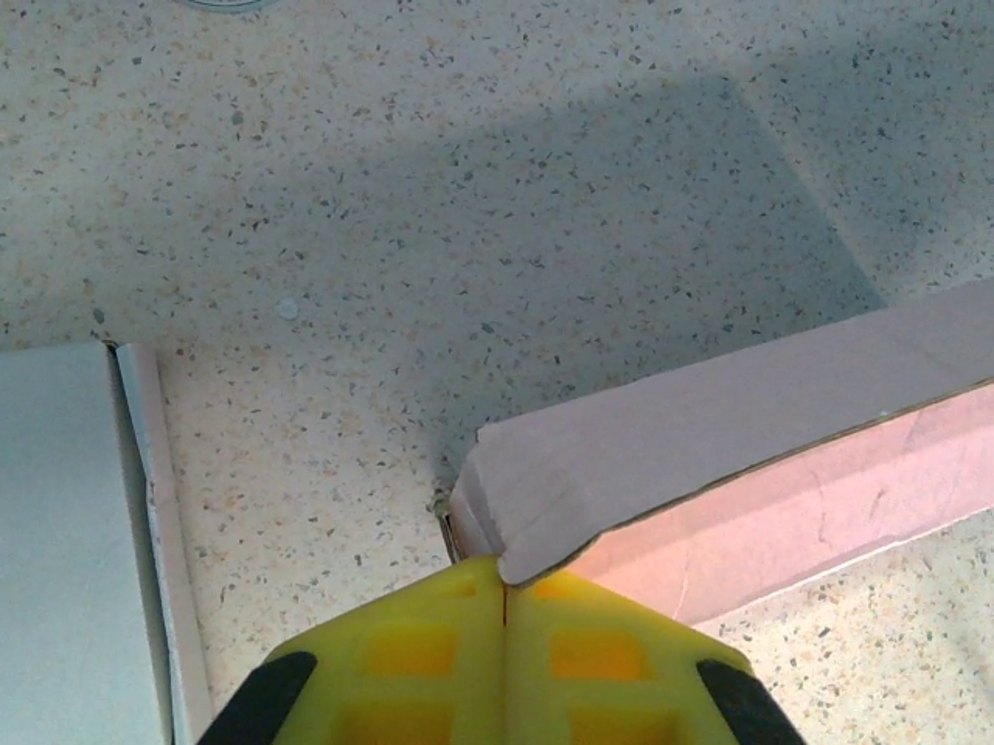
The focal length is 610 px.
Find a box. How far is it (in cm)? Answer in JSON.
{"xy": [702, 488], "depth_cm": 8.5}
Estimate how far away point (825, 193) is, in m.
0.250
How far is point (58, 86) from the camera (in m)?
0.209
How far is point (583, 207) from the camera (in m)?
0.235
